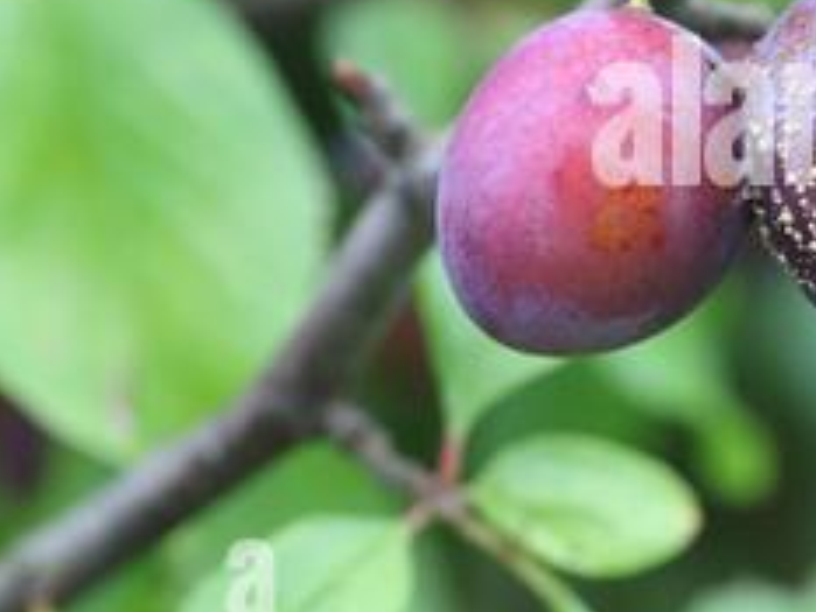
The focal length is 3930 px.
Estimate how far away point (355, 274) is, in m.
0.47
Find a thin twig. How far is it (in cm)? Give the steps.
Position in the image: (418, 484)
Edge pixels: (323, 410), (530, 575)
Apparent span = √((530 − 323)² + (575 − 410)²) = 265 px
True span ≈ 3.2 cm
Depth = focal length × true span ÷ apparent span = 3930 × 3.2 ÷ 265 = 47.5 cm
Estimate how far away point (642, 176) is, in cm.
38.7
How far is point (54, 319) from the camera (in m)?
0.55
